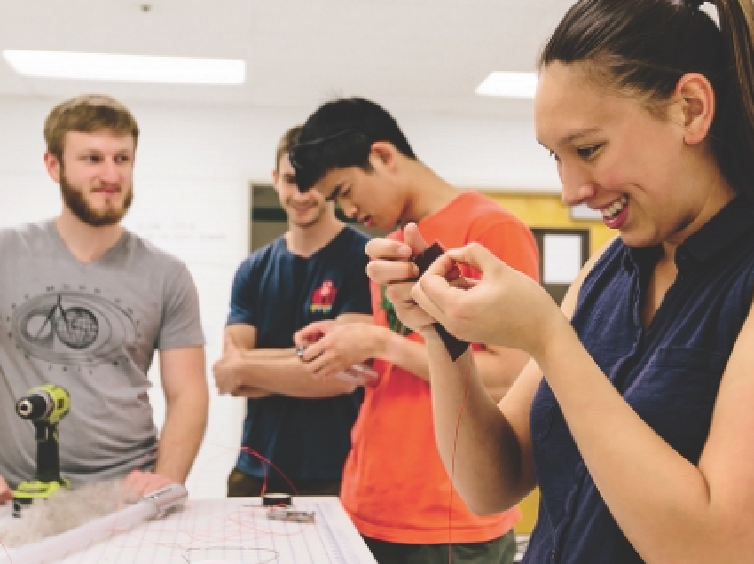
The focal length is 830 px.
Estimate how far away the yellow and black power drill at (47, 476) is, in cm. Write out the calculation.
Edges: (43, 385), (40, 500)
Physical size ≈ 22.0 cm
Size in the image = sqrt((43 - 40)^2 + (500 - 385)^2) = 115 px
Depth = focal length * physical size / size in the image = 830 * 22.0 / 115 = 158.8 cm
